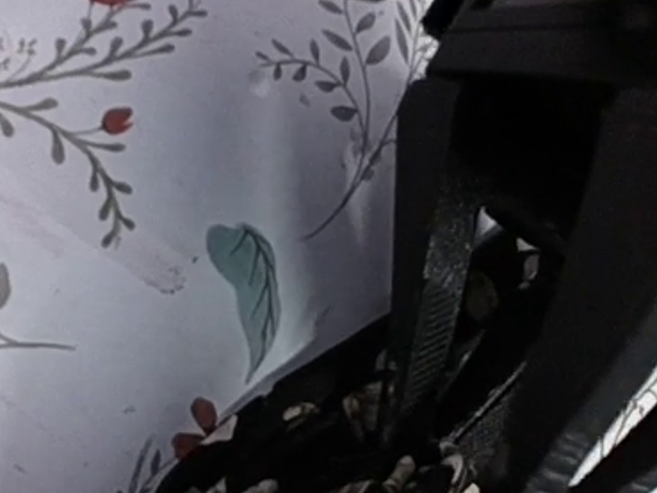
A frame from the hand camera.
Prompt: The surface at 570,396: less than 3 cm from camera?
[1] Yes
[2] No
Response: [2]

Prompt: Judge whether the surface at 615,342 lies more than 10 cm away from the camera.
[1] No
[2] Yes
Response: [1]

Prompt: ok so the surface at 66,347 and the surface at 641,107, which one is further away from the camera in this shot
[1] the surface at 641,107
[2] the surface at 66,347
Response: [2]

